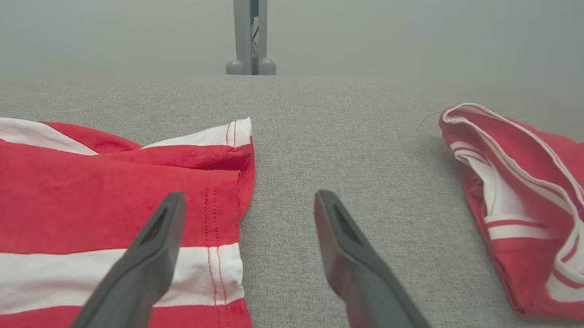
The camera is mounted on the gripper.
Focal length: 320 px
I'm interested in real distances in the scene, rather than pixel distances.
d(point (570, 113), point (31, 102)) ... 58.6 centimetres
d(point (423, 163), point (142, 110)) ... 26.1 centimetres
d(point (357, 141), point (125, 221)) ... 19.8 centimetres
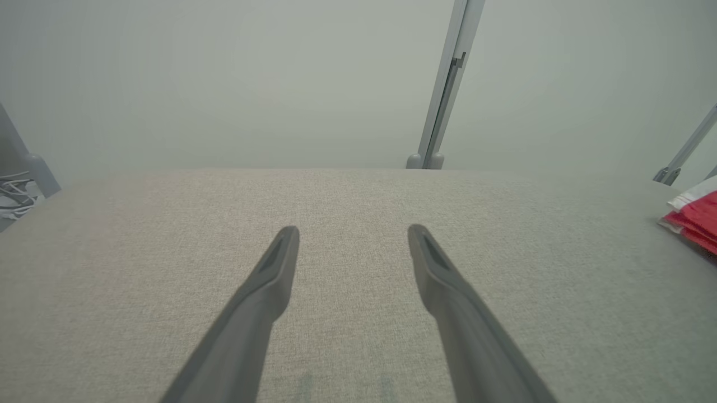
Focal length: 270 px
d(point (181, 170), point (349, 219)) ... 26.7 centimetres
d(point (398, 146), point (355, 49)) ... 26.7 centimetres
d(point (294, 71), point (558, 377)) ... 66.2 centimetres
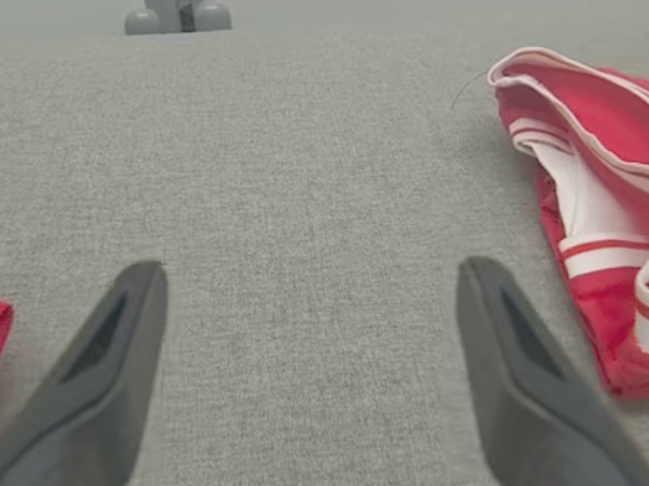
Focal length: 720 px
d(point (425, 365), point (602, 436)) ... 15.5 centimetres
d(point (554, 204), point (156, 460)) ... 16.8 centimetres
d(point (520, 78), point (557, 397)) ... 22.8 centimetres
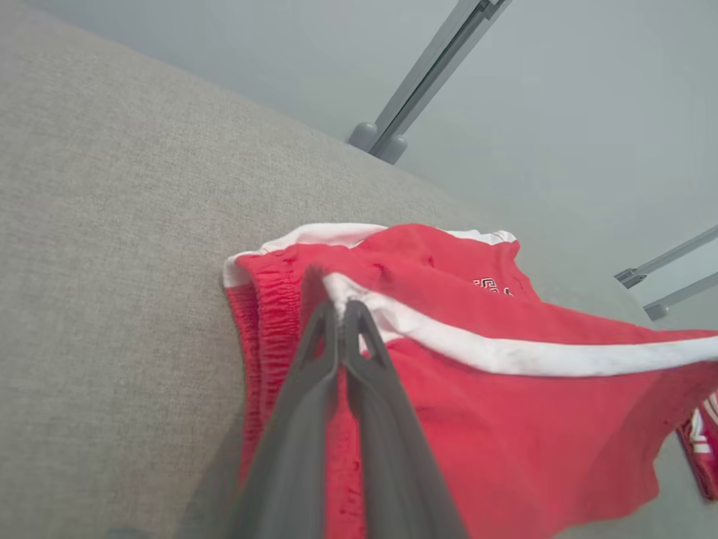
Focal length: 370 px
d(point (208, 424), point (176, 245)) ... 8.8 centimetres
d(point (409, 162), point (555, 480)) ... 66.9 centimetres
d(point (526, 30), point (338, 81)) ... 31.0 centimetres
